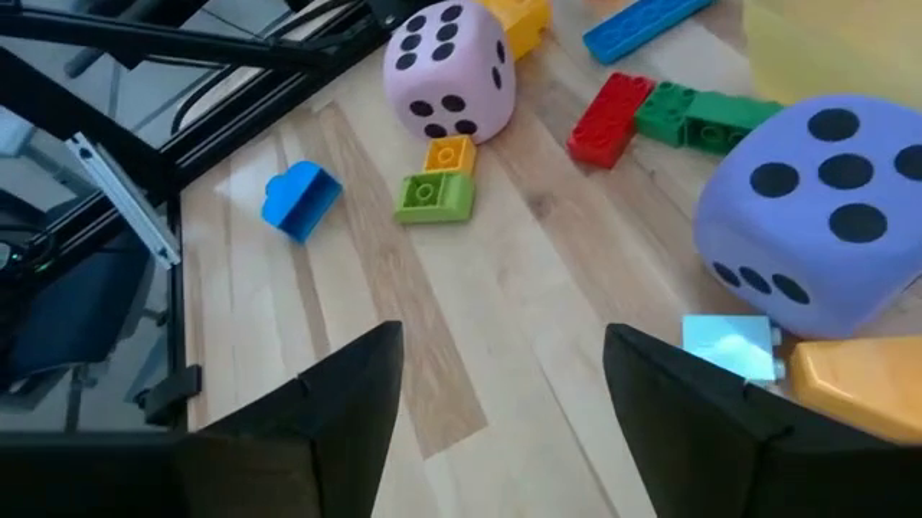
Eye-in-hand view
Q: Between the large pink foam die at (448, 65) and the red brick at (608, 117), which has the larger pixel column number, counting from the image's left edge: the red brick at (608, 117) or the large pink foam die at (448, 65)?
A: The red brick.
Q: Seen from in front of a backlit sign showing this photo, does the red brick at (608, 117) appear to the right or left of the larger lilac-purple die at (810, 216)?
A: Left.
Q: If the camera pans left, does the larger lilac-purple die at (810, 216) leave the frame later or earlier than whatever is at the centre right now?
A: Earlier.
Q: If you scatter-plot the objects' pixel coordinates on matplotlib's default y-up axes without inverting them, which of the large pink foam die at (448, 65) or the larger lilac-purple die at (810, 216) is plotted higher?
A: The larger lilac-purple die.
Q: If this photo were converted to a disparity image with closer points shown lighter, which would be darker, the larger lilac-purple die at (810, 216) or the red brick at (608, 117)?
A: The red brick.
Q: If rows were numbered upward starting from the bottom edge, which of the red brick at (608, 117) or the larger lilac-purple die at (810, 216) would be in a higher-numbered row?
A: The red brick.
